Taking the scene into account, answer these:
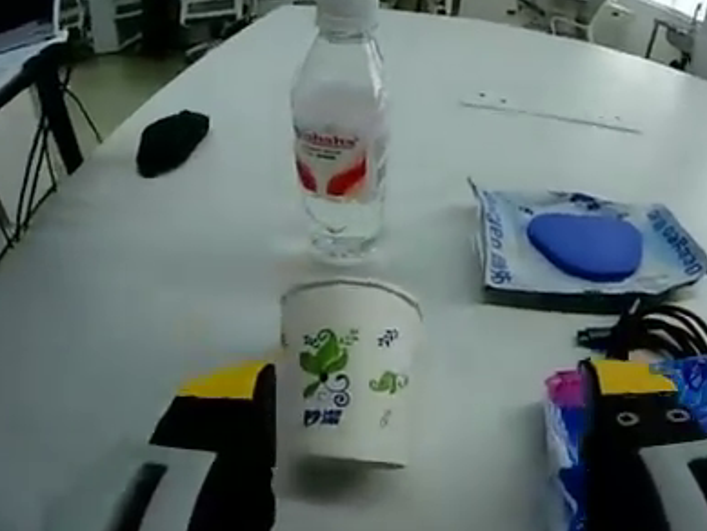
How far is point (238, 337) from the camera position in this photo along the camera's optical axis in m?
0.230

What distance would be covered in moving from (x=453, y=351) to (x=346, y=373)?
0.091 metres

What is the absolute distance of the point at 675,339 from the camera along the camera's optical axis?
0.195m

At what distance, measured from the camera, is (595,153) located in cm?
37.5

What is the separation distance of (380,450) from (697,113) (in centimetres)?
88.1

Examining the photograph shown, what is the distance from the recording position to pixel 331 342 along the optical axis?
0.164 m

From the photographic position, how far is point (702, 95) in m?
0.622

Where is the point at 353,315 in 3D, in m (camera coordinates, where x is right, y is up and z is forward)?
(0.000, -0.022, 0.169)

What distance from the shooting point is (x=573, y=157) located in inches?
14.47

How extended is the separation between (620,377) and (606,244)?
0.225 metres

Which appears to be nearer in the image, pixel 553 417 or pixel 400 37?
pixel 553 417

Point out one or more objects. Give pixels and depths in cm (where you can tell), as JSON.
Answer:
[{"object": "water bottle", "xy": [338, 130]}, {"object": "paper cup", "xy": [349, 371], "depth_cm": 15.6}, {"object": "blue packet", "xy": [566, 484], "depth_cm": 14.0}]

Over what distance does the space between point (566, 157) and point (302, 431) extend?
0.387m

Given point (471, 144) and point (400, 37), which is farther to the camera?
point (400, 37)

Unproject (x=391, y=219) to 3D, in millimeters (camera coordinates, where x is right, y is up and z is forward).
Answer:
(30, 37, 300)

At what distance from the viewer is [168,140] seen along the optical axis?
1.112 ft

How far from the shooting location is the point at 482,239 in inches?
10.20

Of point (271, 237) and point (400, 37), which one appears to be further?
point (400, 37)
